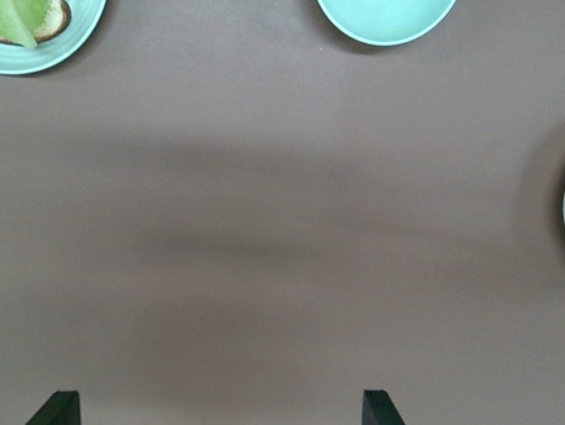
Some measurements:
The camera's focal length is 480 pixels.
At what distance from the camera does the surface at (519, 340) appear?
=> 58.5 cm
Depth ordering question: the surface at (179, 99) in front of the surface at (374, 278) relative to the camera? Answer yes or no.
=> yes
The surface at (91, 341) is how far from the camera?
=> 54.2 cm
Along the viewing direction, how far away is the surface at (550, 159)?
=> 52.4 cm
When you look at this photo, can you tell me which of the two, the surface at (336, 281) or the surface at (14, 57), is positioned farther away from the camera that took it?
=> the surface at (336, 281)
